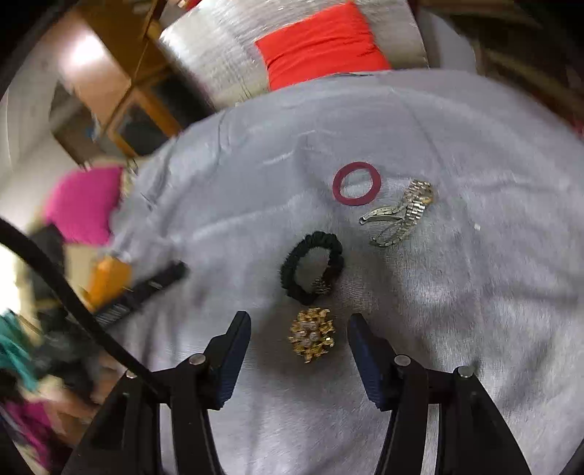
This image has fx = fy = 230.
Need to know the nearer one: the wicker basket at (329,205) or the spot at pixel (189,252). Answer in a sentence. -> No wicker basket in view, so I can't say.
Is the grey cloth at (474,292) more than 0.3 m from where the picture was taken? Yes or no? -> no
